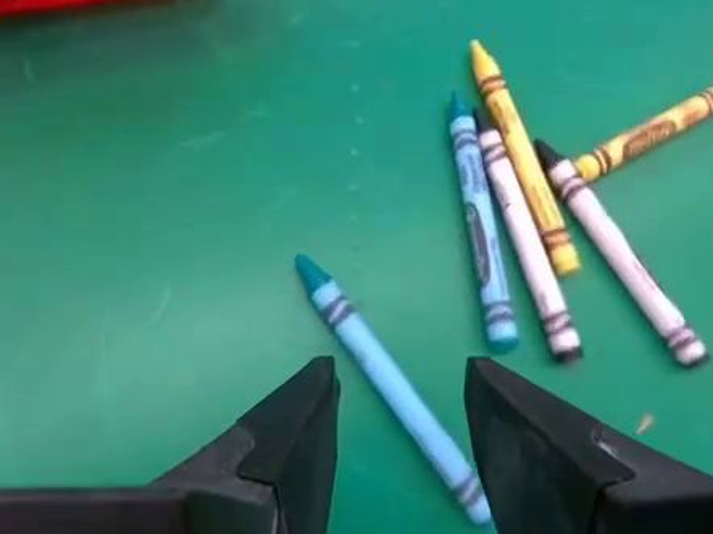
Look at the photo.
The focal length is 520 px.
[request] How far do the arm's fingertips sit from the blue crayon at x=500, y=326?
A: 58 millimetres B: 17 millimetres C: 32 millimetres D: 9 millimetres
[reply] A: 58 millimetres
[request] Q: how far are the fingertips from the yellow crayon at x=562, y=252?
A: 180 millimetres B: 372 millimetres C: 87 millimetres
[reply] C: 87 millimetres
